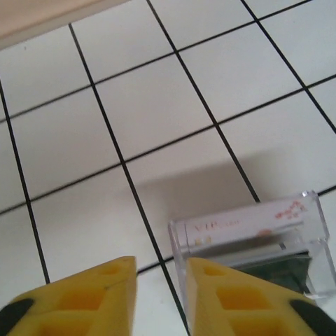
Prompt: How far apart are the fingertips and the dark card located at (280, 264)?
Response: around 13.0 centimetres

